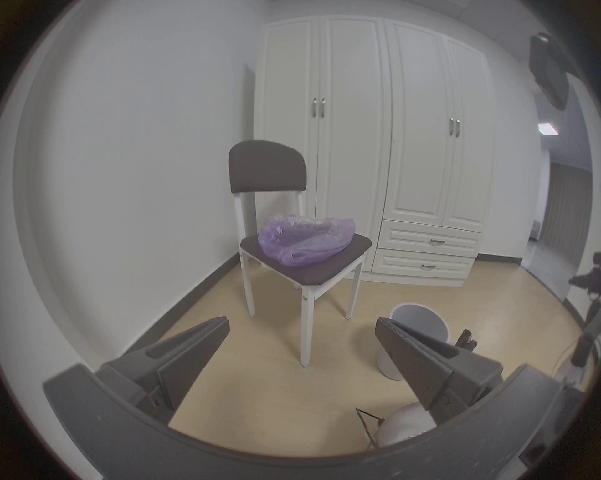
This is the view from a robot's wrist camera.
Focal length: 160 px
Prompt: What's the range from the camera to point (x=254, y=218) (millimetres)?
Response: Somewhere near 1382 millimetres.

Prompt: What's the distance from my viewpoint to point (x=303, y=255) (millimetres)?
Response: About 362 millimetres from the camera.

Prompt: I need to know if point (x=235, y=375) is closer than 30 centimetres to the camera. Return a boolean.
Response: False

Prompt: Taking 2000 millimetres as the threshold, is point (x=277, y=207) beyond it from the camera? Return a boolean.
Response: False

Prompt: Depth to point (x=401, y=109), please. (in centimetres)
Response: Depth: 62.8 centimetres.

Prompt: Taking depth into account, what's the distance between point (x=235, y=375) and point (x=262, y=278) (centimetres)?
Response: Straight line: 66.0 centimetres.

